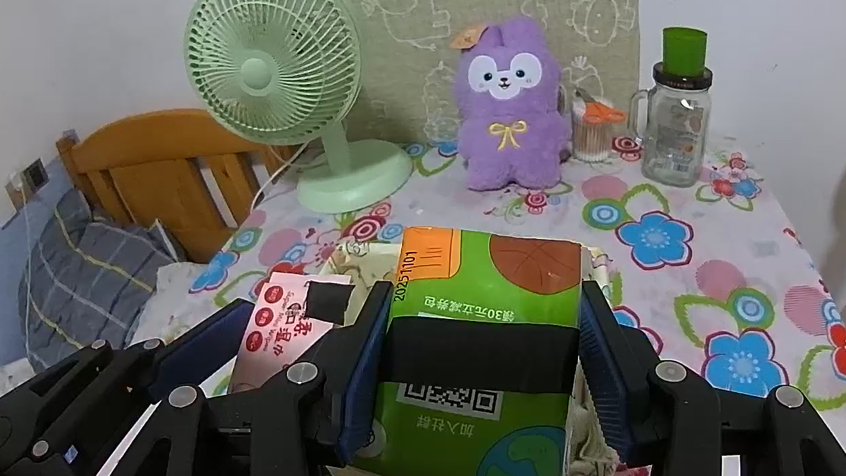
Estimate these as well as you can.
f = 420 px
### Sweeping your eyes across from the left edge, would the green lid be seen before or after the midpoint?
after

### If both were moved onto an empty tray, which would take up more of its surface, the green lid or the purple plush toy?
the purple plush toy

### If someone at the camera is told to take the leftmost of the two, which do they pick, the purple plush toy or the green lid?
the purple plush toy

### Holding which one near the lens would let the robot see less of the scene, the purple plush toy or the green lid?
the purple plush toy

